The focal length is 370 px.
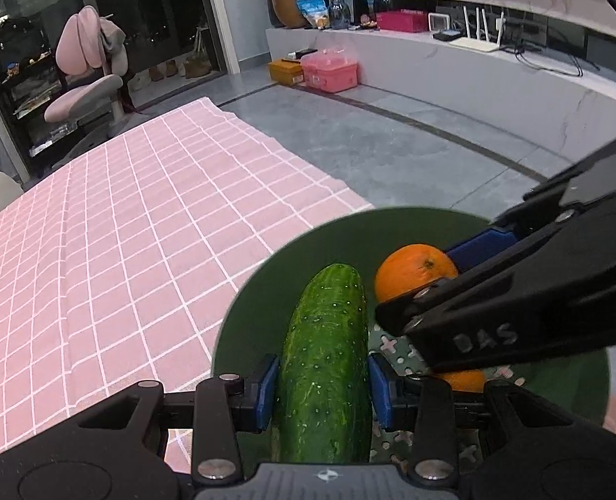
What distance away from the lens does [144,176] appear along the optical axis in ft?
1.749

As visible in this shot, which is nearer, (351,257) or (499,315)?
(499,315)

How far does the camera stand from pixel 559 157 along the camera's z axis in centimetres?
110.2

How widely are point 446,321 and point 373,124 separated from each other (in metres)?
1.484

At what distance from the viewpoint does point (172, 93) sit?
2.590 m

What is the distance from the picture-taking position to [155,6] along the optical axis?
280.3 cm

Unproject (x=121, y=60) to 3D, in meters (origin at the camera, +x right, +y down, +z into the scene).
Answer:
(-1.043, -1.065, 1.681)

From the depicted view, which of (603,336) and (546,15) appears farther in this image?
(546,15)

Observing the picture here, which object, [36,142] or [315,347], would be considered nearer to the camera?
[315,347]

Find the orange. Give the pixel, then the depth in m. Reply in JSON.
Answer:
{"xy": [414, 270], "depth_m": 0.157}

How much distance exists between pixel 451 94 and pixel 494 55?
11.98 inches

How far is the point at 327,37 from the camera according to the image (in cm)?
188.4

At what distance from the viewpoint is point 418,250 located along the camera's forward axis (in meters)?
0.164

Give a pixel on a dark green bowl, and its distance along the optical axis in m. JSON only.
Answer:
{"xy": [251, 309], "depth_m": 0.209}

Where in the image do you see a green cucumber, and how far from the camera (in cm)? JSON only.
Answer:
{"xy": [328, 364], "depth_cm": 11.7}

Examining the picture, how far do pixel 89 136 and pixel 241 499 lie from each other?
2457 millimetres

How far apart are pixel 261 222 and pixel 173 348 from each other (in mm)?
160

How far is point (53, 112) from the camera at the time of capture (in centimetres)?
152.9

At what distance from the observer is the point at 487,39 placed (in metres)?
1.260

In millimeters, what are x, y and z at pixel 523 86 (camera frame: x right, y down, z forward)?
(777, -616, 1095)
